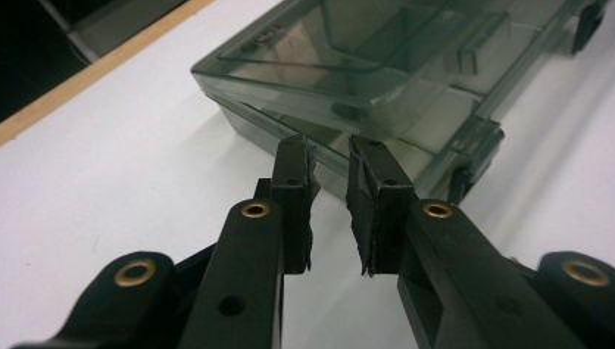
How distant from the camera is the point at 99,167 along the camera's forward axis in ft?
0.711

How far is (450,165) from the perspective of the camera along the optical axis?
0.377 ft

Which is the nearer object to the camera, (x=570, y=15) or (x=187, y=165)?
(x=570, y=15)

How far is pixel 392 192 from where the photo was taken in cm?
8.1

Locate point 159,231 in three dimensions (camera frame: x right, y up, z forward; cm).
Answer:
(-7.9, -3.1, 16.9)

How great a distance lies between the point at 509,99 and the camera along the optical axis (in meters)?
0.165

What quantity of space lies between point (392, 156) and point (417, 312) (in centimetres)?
4.2

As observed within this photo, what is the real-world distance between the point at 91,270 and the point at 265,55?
148 mm

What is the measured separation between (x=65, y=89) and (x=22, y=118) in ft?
0.165

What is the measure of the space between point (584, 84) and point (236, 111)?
0.176 meters

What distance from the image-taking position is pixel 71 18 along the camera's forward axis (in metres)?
1.269

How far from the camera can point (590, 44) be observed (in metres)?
0.174

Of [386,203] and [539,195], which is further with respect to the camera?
[539,195]

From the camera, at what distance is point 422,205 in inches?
3.06

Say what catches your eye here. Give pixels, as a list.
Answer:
- box (378, 65)

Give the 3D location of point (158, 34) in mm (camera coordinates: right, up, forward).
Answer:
(-176, 165, 374)

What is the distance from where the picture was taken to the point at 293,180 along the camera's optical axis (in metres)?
0.083

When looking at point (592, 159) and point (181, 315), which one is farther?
point (592, 159)
